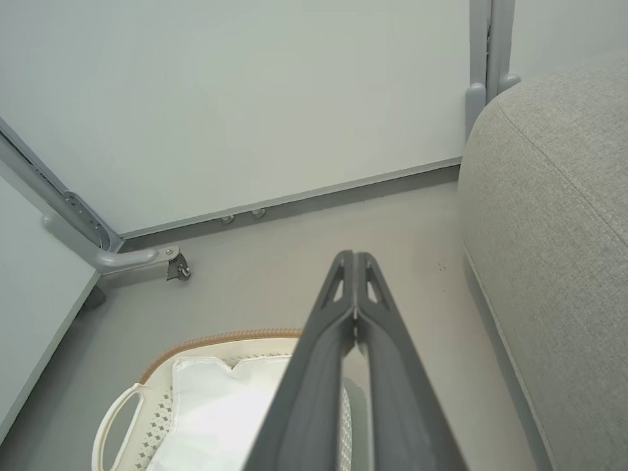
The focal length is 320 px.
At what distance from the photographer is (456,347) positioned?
49.0cm

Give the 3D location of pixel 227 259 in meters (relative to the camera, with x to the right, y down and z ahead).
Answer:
(-0.215, 0.060, 0.828)

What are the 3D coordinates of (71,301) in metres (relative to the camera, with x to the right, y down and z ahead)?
(-0.529, 0.146, 0.738)

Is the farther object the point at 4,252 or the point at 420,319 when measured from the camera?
the point at 4,252

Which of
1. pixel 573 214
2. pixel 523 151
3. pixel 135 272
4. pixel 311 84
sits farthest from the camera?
pixel 135 272

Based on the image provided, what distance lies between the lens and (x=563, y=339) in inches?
8.95

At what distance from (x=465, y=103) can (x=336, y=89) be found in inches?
10.37

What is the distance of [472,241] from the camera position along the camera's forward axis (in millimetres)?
422

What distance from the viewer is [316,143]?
0.703 meters

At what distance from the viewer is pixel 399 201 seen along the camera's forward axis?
0.776 m

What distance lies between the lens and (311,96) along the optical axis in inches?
24.98

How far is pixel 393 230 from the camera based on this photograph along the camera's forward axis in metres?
0.714

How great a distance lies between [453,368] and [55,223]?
32.88 inches

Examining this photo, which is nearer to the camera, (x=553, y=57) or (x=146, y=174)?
(x=553, y=57)

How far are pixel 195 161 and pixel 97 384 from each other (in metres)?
0.506

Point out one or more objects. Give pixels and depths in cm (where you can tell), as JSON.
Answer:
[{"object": "seat", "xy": [611, 228], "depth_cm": 19.9}, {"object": "basket", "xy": [123, 412]}]

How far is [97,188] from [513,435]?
96.3cm

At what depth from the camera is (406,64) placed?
1.910ft
